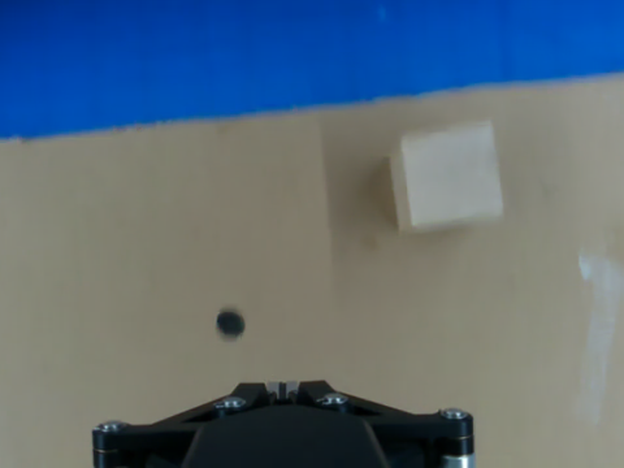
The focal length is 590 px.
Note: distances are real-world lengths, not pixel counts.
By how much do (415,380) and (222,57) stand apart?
0.950ft

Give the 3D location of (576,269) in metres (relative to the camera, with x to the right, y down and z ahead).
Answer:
(0.197, 0.027, 0.448)

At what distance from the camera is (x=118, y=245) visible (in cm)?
44.9

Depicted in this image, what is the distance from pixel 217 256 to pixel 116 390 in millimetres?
128

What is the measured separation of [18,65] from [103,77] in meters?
0.069

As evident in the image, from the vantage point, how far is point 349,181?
45.2 cm

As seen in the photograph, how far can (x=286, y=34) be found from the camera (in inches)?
18.25

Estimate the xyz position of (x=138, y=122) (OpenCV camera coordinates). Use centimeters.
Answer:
(-13.7, -8.8, 46.0)

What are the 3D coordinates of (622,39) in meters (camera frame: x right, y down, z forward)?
(0.237, -0.148, 0.463)

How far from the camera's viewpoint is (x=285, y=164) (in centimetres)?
45.4

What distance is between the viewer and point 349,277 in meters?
0.447

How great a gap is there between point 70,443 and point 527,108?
432mm

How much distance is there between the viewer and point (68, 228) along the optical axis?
1.475ft

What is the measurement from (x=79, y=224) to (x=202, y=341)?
132 millimetres

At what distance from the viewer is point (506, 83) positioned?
0.460 meters

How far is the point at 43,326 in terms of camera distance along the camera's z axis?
17.51 inches

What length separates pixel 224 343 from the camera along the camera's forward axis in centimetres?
44.4

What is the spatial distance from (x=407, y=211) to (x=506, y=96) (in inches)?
5.45
